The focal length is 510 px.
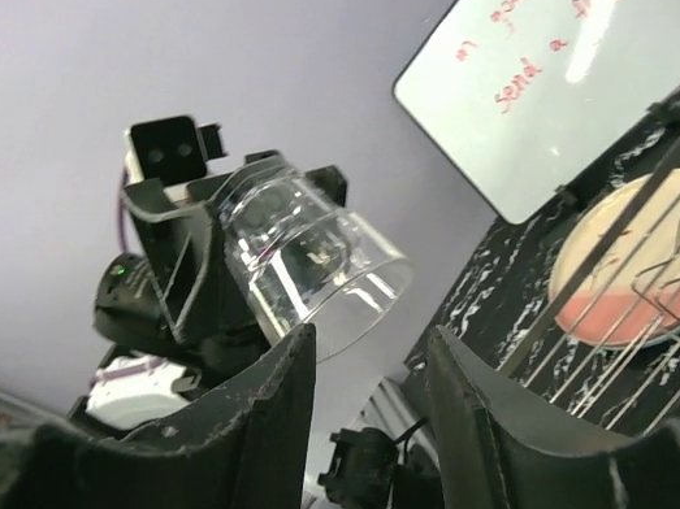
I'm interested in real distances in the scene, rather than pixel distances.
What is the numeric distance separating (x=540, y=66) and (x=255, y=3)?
0.412 metres

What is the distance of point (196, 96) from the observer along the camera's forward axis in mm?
759

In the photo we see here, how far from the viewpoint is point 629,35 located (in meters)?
0.592

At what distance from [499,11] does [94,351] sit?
76.5 cm

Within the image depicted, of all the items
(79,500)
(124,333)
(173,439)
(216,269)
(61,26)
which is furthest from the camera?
(61,26)

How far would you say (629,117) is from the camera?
61.3 cm

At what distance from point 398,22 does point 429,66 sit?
101 millimetres

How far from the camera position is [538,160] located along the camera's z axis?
0.688 metres

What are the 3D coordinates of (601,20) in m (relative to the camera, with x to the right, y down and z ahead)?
(0.320, -0.287, 0.605)

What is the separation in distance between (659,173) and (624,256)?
0.141 m

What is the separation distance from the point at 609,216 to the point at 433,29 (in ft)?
1.201

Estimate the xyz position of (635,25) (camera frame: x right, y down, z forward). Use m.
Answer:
(0.352, -0.274, 0.586)

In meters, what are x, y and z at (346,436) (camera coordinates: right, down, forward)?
(0.008, 0.203, 0.559)

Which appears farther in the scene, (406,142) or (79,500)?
(406,142)

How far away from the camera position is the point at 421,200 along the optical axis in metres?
0.836

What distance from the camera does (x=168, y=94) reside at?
75.2 cm

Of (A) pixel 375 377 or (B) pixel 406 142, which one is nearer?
(B) pixel 406 142

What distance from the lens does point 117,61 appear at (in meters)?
0.734

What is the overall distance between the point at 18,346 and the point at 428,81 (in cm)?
72.2

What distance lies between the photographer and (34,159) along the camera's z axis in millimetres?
737

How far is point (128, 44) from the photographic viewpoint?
732 millimetres

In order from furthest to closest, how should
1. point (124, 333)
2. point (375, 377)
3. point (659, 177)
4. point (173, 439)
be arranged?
1. point (375, 377)
2. point (659, 177)
3. point (124, 333)
4. point (173, 439)
